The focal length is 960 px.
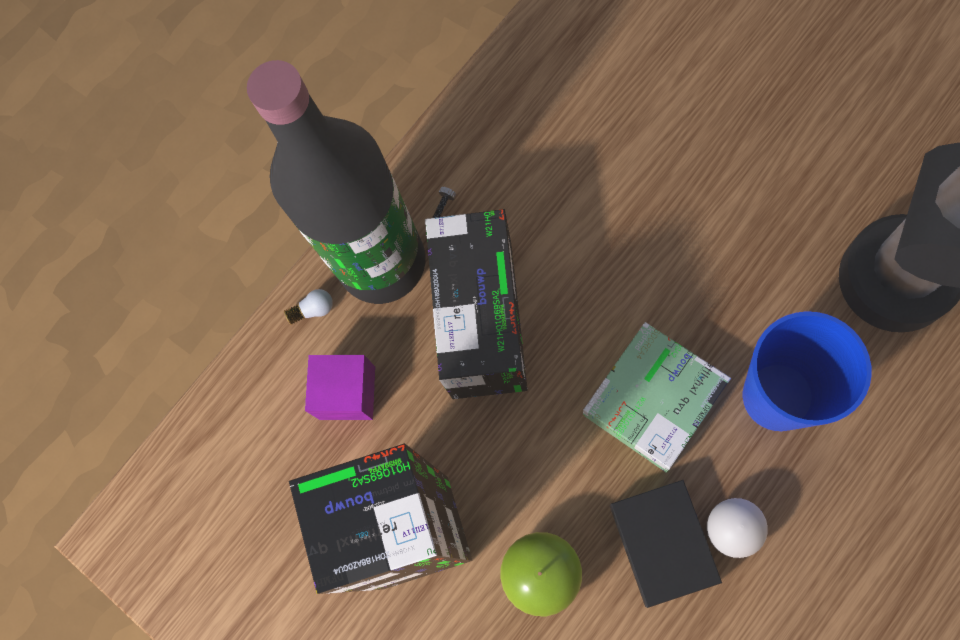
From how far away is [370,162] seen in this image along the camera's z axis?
616 mm

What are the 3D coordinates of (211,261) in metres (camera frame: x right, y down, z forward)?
(-0.478, -0.104, 1.717)

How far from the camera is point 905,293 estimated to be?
71.8cm

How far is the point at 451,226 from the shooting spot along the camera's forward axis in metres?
0.73

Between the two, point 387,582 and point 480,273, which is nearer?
point 387,582

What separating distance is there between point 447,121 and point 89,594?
1.15m

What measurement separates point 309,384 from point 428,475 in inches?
6.18

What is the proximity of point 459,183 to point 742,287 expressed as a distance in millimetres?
250

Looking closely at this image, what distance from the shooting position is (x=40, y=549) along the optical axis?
1612 mm

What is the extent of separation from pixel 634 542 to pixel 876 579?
0.18 meters

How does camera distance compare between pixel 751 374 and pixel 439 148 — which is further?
pixel 439 148

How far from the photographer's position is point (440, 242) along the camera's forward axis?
723 mm

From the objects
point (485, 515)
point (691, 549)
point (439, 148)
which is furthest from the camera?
point (439, 148)

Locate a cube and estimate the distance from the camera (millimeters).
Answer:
(340,387), 741 millimeters

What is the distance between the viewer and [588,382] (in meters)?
0.77

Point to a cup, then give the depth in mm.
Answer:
(806, 373), 741 mm

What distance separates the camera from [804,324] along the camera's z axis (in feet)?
2.20

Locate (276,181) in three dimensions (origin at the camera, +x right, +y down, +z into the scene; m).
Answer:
(-0.130, -0.088, 0.615)

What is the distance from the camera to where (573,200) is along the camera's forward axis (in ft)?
2.65
